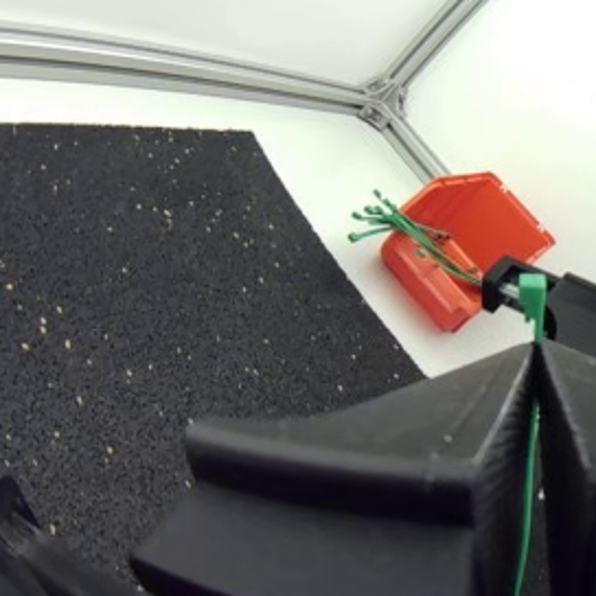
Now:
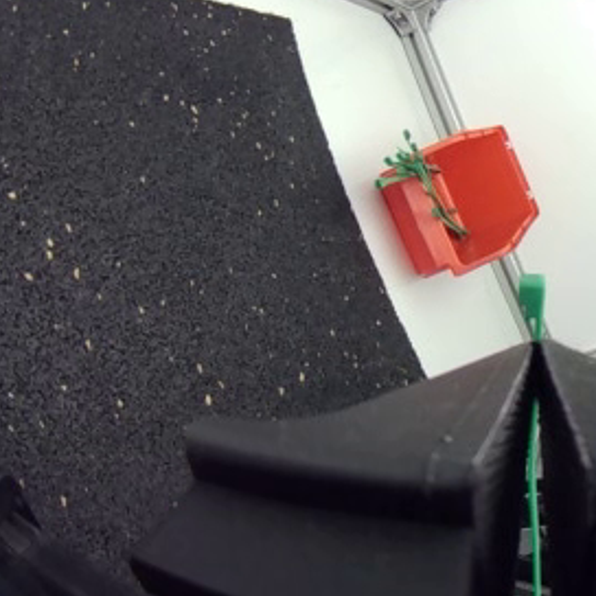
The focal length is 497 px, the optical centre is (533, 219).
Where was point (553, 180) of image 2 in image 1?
[564, 211]
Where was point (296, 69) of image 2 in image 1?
[266, 169]
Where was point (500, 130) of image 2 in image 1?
[490, 176]
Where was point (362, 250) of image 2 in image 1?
[367, 313]
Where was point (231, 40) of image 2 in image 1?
[195, 156]
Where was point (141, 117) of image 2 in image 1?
[117, 223]
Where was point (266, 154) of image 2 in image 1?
[245, 241]
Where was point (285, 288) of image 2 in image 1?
[280, 350]
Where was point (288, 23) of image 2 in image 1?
[250, 134]
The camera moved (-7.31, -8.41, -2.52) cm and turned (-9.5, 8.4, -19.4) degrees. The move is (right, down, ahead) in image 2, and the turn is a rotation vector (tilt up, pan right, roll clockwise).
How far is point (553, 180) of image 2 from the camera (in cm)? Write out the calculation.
Same point in image 1: (564, 211)
Lens distortion: small
Without the rotation = (564, 211) rotated by (9.5, -8.4, 19.4) degrees = (507, 128)
Parallax in y = 128 - 180 = -52 px
Pixels from centre = 128 - 219 = -91 px
Depth = (focal length · move down - pixels from centre · move ahead) / parallax = (497 · (-8.41) - (-91) · (-2.52)) / (-52) = (-4179.77 - 229.32) / (-52) = -4409.09 / (-52) = 84.8 cm
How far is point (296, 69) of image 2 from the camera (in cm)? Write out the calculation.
Same point in image 1: (266, 169)
Lens distortion: too large to triangulate
Depth ≈ 45.2 cm
